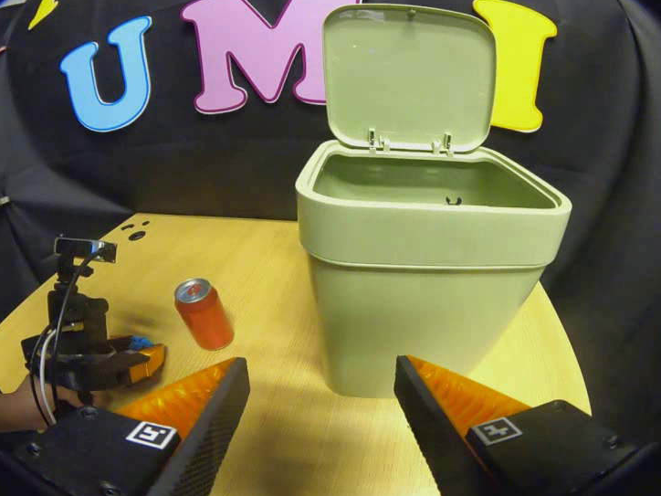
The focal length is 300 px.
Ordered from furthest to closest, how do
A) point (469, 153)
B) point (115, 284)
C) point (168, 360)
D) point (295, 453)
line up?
1. point (115, 284)
2. point (168, 360)
3. point (469, 153)
4. point (295, 453)

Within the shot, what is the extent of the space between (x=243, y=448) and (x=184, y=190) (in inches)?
26.58

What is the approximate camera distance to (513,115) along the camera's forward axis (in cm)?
39.7

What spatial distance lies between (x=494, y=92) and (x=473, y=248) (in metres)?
0.233

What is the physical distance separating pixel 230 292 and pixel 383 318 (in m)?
0.368

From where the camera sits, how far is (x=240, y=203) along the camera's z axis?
2.266 feet

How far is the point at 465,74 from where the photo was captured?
9.31 inches

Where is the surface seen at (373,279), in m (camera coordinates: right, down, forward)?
(0.027, 0.022, 0.181)

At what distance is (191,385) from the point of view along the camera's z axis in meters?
0.103

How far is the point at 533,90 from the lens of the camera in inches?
13.70

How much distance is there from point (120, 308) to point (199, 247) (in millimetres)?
255

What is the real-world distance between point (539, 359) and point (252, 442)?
1.245 feet

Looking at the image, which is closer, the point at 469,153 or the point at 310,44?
the point at 469,153

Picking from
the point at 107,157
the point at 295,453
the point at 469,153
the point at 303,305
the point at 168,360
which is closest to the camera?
the point at 295,453

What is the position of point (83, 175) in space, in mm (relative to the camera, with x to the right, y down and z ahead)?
(-759, -247, 634)

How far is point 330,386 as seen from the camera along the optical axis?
0.309 m

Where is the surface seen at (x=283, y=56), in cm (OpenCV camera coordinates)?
(-7.6, -37.0, 39.3)

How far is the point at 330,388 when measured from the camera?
313 millimetres

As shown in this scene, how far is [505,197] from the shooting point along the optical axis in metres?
0.244

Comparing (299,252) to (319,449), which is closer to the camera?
(319,449)

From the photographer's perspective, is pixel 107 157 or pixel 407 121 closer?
pixel 407 121

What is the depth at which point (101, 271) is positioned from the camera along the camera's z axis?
55.7cm

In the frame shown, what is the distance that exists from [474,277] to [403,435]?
227mm
